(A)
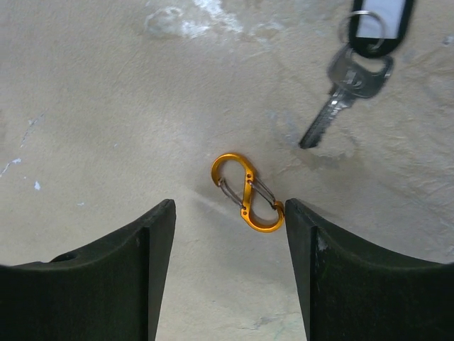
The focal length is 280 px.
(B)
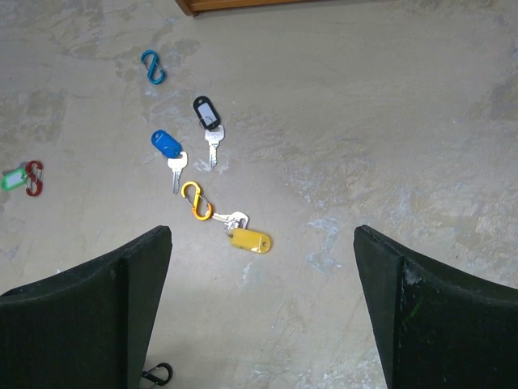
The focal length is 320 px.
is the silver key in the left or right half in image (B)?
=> left
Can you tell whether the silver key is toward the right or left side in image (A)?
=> right
